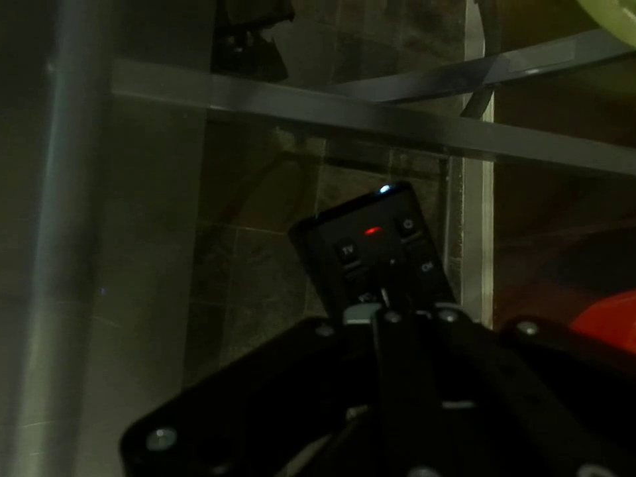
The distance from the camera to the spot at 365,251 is 17.5 cm.
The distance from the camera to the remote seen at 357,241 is 17.5 cm.
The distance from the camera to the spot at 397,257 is 17.8 cm.
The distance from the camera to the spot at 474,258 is 101.2 cm.
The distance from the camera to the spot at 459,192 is 103.8 cm.
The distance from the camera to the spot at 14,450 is 17.3 cm.
